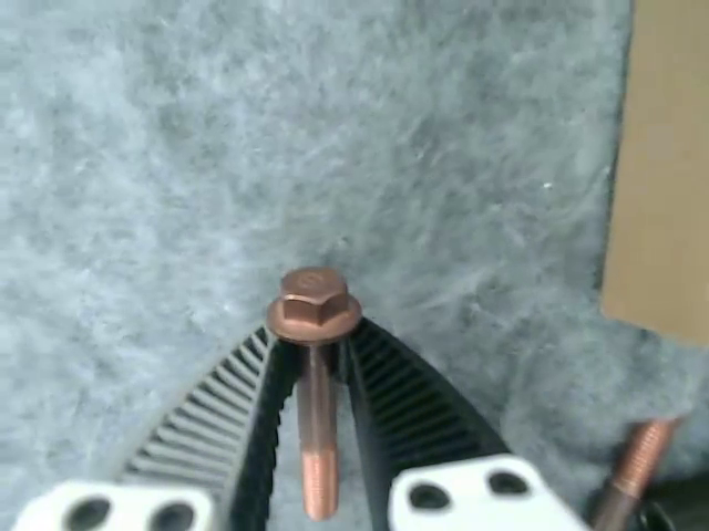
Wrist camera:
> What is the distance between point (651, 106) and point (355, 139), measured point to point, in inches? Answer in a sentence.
The distance separating point (651, 106) and point (355, 139) is roughly 2.9 inches.
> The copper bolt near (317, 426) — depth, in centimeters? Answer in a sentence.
From the viewpoint of this photo, the copper bolt near (317, 426) is 12.3 centimeters away.
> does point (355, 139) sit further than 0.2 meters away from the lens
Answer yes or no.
no
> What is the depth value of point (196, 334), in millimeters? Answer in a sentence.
The estimated depth of point (196, 334) from the camera is 137 millimeters.
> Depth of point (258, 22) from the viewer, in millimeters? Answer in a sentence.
The camera sees point (258, 22) at a depth of 129 millimeters.
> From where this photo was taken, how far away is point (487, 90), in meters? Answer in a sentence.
From the viewpoint of this photo, point (487, 90) is 0.134 meters away.
